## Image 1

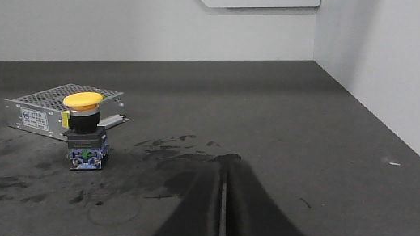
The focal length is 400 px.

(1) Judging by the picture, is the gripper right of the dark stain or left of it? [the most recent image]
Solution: right
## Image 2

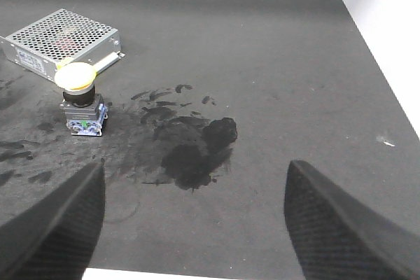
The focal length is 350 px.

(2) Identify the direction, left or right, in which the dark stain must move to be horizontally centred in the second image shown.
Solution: right
